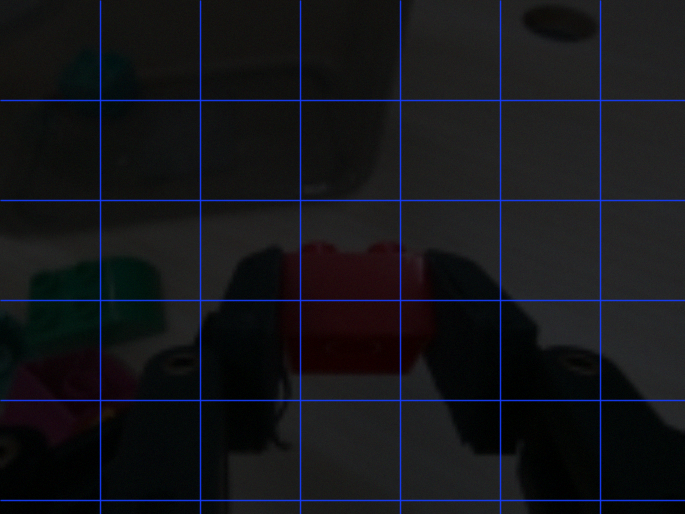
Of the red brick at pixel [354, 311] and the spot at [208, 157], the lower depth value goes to the red brick at pixel [354, 311].
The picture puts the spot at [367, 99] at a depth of 18.1 cm.
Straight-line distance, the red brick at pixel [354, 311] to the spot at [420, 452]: 9.5 cm.
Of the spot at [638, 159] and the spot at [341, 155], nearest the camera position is the spot at [341, 155].
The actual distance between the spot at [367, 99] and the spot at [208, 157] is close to 6.9 cm.
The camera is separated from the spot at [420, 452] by 16.6 cm.
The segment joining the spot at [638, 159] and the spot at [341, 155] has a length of 16.4 cm.
